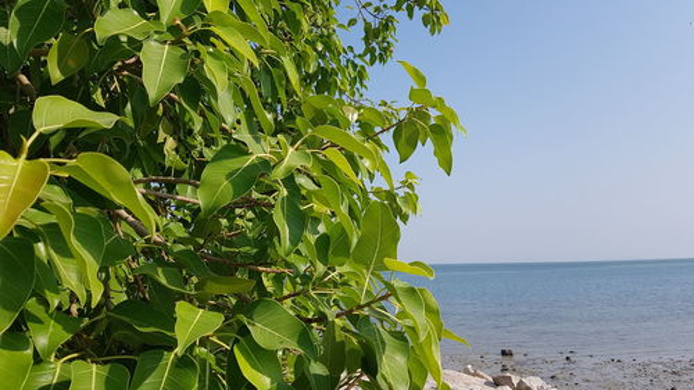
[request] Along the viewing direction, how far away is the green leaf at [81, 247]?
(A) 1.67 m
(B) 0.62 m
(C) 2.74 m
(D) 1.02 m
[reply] D
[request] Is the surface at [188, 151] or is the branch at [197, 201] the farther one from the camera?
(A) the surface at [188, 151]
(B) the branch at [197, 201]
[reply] A
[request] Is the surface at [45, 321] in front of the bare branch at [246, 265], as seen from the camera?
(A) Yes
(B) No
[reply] A
